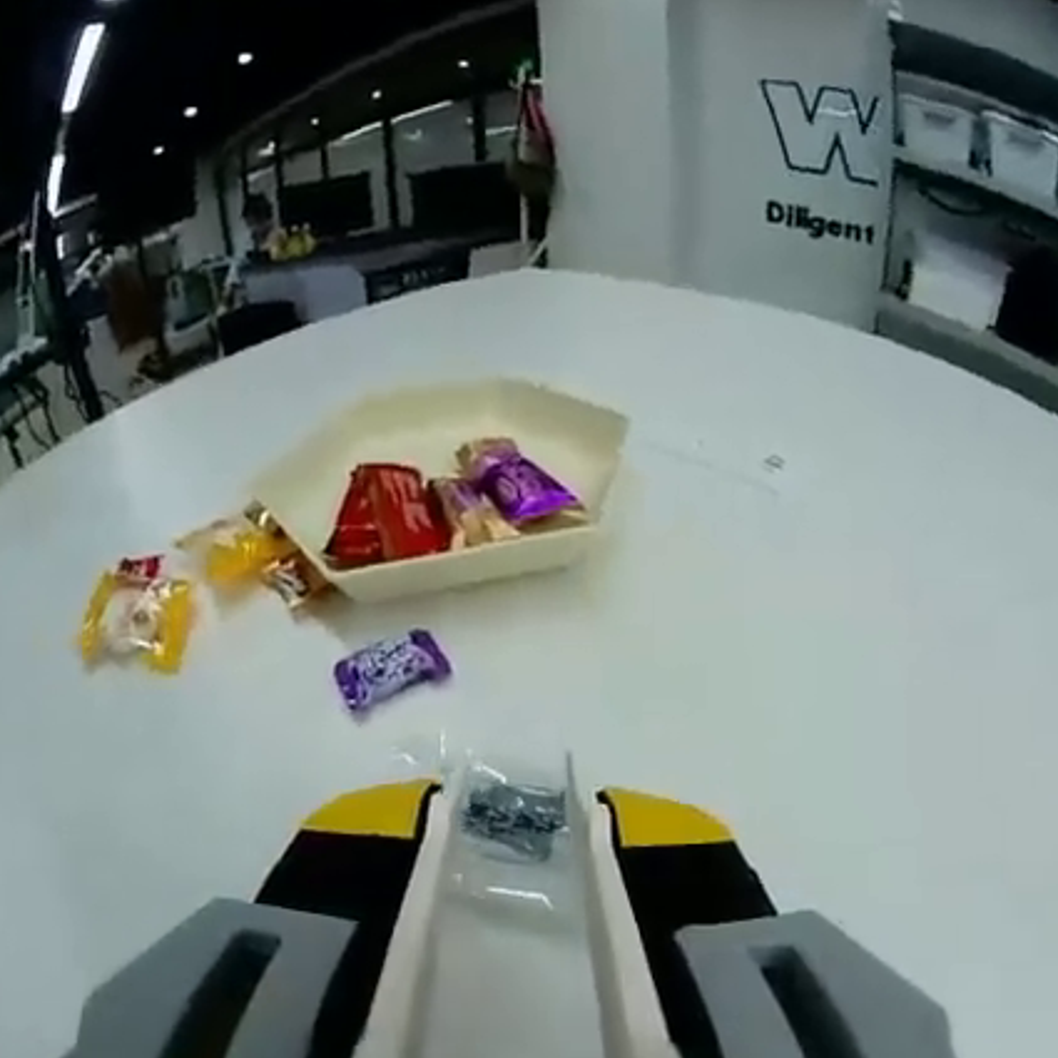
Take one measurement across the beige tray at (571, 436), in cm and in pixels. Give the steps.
Actual size ≈ 20.3 cm
Opposite edges: (274, 517), (619, 451)
Size in the image = √((619 − 274)² + (517 − 451)²) = 351 px
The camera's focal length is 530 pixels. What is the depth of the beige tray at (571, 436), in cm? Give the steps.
Distance from the camera = focal length × actual size ÷ size in the image = 530 × 20.3 ÷ 351 = 30.7 cm
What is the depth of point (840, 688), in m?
0.183
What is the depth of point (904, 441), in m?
0.356
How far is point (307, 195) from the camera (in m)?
2.220
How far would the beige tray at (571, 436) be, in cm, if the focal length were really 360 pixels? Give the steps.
Distance from the camera = focal length × actual size ÷ size in the image = 360 × 20.3 ÷ 351 = 20.8 cm
